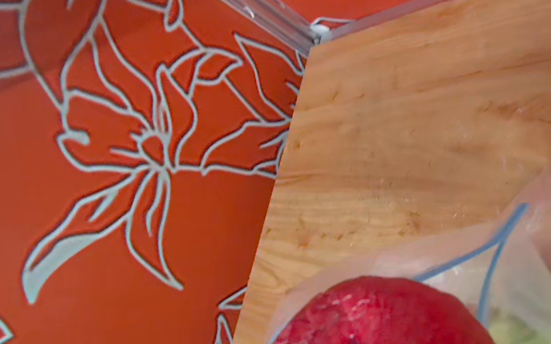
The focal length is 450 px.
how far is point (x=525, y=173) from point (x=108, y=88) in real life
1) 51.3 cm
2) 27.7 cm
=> 1
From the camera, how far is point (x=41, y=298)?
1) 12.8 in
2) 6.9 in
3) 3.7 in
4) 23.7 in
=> 4
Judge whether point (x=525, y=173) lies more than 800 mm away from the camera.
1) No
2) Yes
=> 1
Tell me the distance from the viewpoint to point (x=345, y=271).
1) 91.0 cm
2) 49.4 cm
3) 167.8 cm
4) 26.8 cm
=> 2
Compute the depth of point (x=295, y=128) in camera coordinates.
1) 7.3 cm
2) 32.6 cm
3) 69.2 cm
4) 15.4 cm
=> 3
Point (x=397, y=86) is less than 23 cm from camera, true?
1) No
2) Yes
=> 1
